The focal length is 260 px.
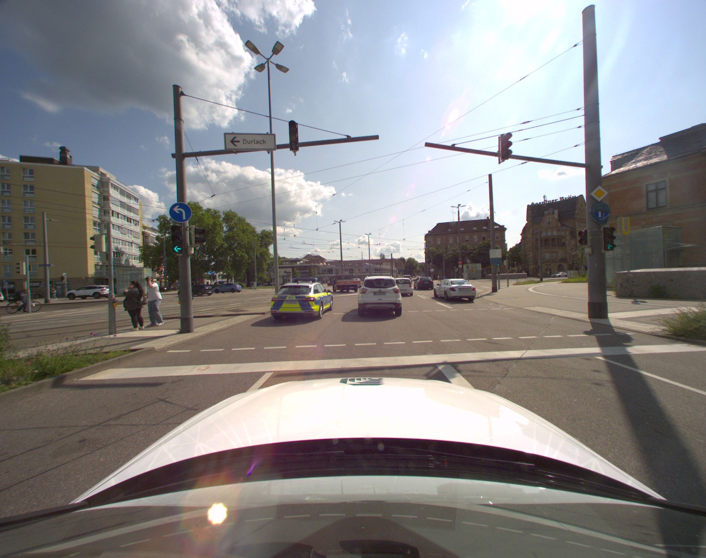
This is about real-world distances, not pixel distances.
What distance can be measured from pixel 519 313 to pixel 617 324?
10.6 ft

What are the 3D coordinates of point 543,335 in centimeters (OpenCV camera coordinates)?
(473, 146, 673)

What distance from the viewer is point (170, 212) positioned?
7740 mm

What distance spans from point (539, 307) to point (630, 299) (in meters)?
4.62

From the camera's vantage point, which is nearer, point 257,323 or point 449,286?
point 257,323

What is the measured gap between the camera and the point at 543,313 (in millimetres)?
11054

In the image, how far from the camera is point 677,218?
77.0 ft

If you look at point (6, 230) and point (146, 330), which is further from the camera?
point (6, 230)

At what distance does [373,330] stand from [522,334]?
13.1 feet

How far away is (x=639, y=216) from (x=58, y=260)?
81983 millimetres

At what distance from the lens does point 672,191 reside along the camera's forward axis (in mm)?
23696

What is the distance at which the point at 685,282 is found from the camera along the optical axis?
1229 cm

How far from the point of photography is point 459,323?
29.3 ft

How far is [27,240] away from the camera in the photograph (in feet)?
148

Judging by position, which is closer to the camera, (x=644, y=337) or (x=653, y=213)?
(x=644, y=337)

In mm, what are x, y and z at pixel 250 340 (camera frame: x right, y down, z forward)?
(-2714, 1582, 6659)

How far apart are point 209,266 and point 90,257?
67.2 feet

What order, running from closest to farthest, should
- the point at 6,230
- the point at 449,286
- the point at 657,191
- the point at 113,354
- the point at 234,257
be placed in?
the point at 113,354 → the point at 449,286 → the point at 657,191 → the point at 6,230 → the point at 234,257

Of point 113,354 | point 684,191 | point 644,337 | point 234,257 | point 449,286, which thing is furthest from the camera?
point 234,257

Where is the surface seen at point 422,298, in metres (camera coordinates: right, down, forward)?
(4.65, 1.52, 19.00)

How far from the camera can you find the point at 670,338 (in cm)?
637

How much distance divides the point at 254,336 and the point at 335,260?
50398 mm

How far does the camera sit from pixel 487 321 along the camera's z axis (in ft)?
29.7
